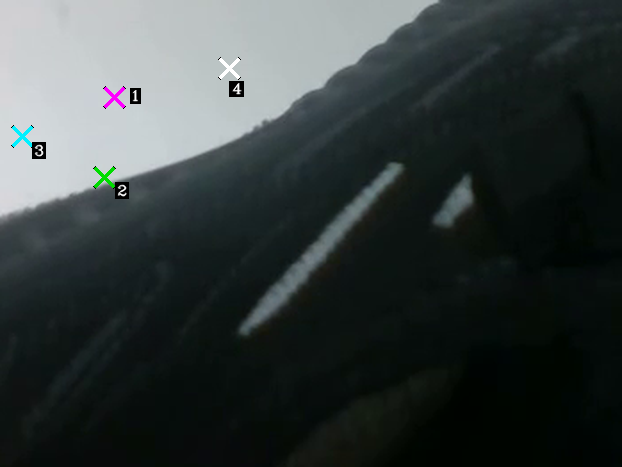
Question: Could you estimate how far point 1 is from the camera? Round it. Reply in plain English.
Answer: Looks like 33 centimetres.

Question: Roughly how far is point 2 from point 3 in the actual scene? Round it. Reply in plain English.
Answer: approx 3 centimetres

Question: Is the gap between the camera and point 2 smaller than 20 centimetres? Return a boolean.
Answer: false

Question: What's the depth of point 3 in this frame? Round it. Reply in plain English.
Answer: Roughly 33 centimetres.

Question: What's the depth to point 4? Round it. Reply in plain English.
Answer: Looks like 34 centimetres.

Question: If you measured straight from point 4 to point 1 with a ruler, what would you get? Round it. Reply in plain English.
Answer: Roughly 4 centimetres.

